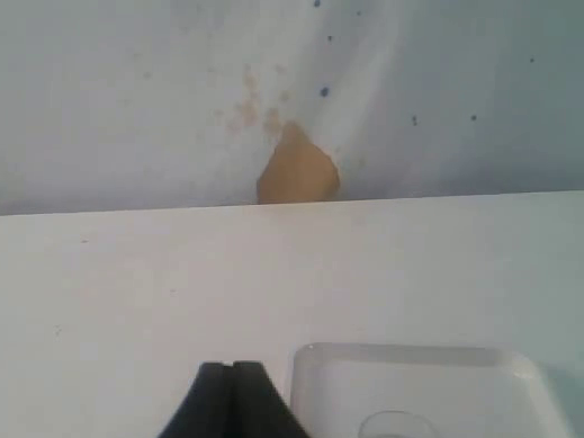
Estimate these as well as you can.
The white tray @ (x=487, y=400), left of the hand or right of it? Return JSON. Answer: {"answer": "right"}
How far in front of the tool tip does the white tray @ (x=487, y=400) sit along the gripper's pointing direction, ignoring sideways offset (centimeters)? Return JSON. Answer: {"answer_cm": 22.1}
